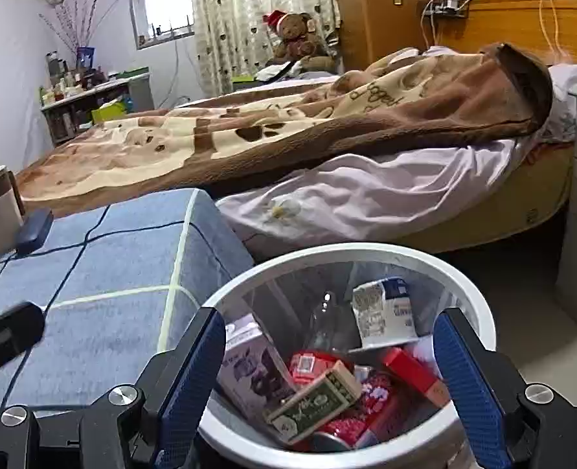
Range to the green-and-white box near 316,400? In meters, please. -> 0.283 metres.
What's the distance to the bin near 335,251 from the camera position? In meters, please. -> 0.388 metres.
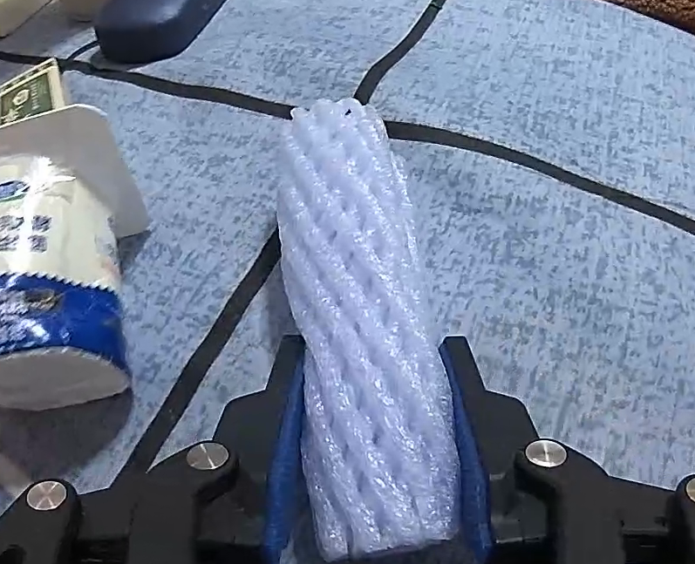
Range to the wrapped roll near 30,288? In meters, please. -> 0.103 metres.
What's the distance to pixel 323,182 from the camera position? In meters, please. -> 0.128 metres.
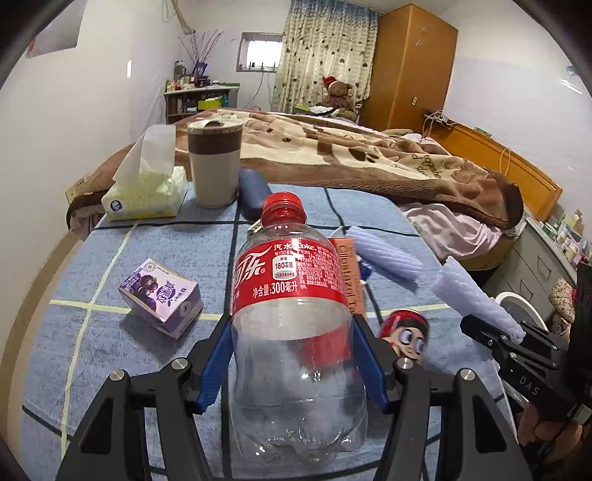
Range to pixel 446,385? In meters, please. -> 0.059 metres.
What's the distance to the blue cloth-covered worktop near 111,363 from the camera position? In meters, please. -> 0.145 metres.
